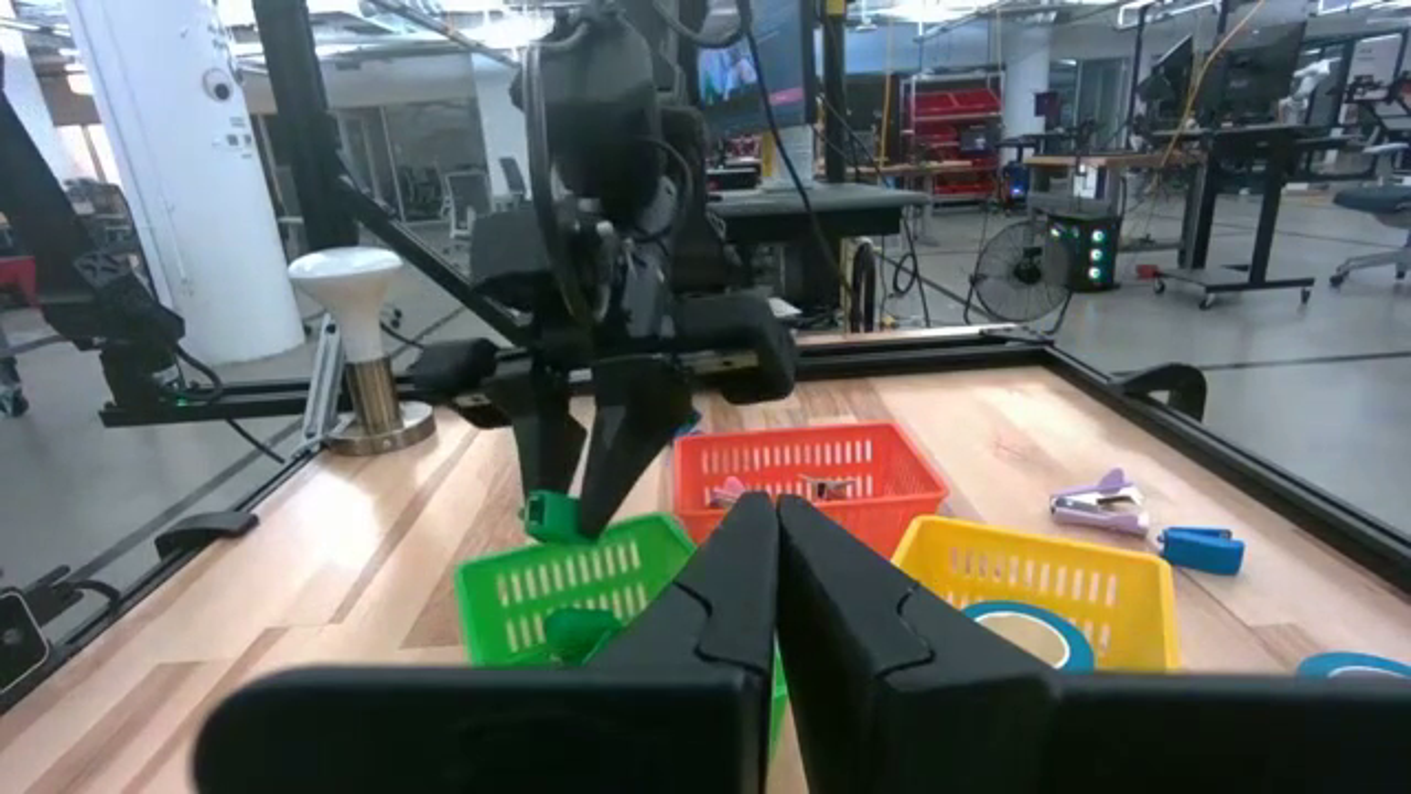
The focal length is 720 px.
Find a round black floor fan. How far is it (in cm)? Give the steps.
Position in the image: (1021, 290)
Edge pixels: (975, 268), (1067, 280)
Apparent size = √((1067 - 975)² + (280 - 268)²) = 93 px
Real size ≈ 46.0 cm
Depth = focal length · real size / apparent size = 720 · 46.0 / 93 = 356.1 cm
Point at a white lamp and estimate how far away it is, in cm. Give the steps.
Position in the image: (340, 274)
Edge pixels: (341, 247), (382, 450)
Apparent size = √((382 - 341)² + (450 - 247)²) = 207 px
Real size ≈ 18.4 cm
Depth = focal length · real size / apparent size = 720 · 18.4 / 207 = 64.0 cm
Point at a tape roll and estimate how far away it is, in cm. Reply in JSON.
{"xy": [1026, 625], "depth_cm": 33.0}
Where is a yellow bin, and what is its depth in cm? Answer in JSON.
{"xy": [1099, 585], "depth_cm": 32.9}
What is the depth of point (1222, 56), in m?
3.287
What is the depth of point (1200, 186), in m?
3.466
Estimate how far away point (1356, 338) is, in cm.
285.9
